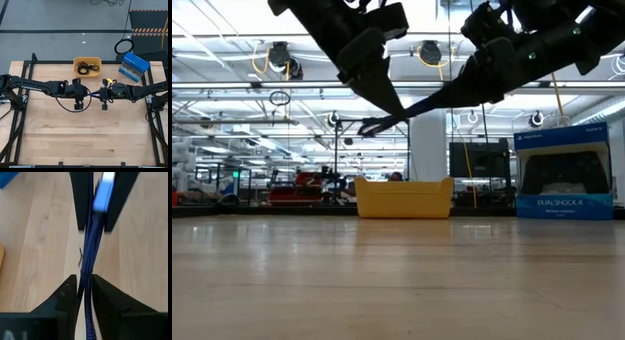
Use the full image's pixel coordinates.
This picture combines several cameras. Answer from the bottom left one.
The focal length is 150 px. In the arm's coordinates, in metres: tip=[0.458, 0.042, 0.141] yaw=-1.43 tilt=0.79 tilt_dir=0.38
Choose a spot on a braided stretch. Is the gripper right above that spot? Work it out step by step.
Braided stretch: at (85, 272)
Spot straight below the gripper: (84, 283)
Offset right in the picture ~ 0.003 m
Offset up in the picture ~ 0.004 m
Picture right, in the arm's axes = (cos(yaw), sin(yaw)) = (cos(-1.43), sin(-1.43)) = (0.140, -0.990)
Picture up, in the arm's axes = (-sin(yaw), cos(yaw)) = (0.990, 0.140)
Move = offset right * picture right + offset up * picture up = 0.003 * (0.140, -0.990) + 0.004 * (0.990, 0.140) = (0.004, -0.002) m
New position = tip + move = (0.458, 0.042) + (0.004, -0.002) = (0.462, 0.040) m
Distance to move = sqrt(0.004**2 + (-0.002)**2) = 0.004 m
Lined up (within 0.02 m)? 0.004 < 0.02, so yes
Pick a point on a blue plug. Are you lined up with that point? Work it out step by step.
Blue plug: at (103, 193)
Spot straight below the gripper: (84, 283)
Offset right in the picture ~ 0.018 m
Offset up in the picture ~ 0.044 m
Picture right, in the arm's axes = (cos(yaw), sin(yaw)) = (cos(-1.43), sin(-1.43)) = (0.140, -0.990)
Picture up, in the arm's axes = (-sin(yaw), cos(yaw)) = (0.990, 0.140)
Move = offset right * picture right + offset up * picture up = 0.018 * (0.140, -0.990) + 0.044 * (0.990, 0.140) = (0.046, -0.012) m
New position = tip + move = (0.458, 0.042) + (0.046, -0.012) = (0.504, 0.030) m
Distance to move = sqrt(0.046**2 + (-0.012)**2) = 0.048 m
Lined up (within 0.02 m)? 0.048 >= 0.02, so no
